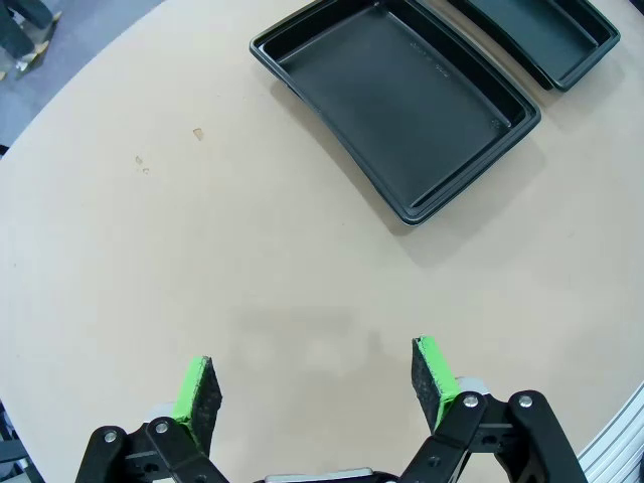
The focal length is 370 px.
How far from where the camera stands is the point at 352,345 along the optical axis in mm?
241

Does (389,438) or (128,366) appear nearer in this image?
(389,438)

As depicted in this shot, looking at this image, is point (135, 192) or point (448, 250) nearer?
point (448, 250)

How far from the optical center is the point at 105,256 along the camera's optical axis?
267 millimetres

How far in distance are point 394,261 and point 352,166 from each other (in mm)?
75

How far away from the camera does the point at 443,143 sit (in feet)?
0.83

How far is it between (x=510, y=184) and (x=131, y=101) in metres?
0.33

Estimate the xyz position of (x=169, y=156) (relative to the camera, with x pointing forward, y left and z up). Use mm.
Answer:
(275, 124, 74)

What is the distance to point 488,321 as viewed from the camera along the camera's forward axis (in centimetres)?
23.5

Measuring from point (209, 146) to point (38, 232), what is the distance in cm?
19.7

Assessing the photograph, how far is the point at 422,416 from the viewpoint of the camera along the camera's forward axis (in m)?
0.23

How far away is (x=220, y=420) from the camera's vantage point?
0.788 feet

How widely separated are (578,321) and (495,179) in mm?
129

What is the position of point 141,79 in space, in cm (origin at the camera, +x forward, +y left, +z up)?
(29.2, 17.0, 15.8)

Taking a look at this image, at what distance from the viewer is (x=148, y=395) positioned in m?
0.25

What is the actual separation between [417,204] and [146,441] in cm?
21.6

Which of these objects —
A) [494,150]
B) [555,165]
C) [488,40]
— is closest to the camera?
[494,150]

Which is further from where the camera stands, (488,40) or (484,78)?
(488,40)

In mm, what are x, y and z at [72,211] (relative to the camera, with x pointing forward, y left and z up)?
(277, 225, 31)

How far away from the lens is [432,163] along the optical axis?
0.829ft

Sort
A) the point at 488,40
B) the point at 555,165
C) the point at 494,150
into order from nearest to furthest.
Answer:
the point at 494,150, the point at 555,165, the point at 488,40

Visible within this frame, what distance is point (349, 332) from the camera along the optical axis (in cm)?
24.3

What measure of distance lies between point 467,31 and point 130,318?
0.38m
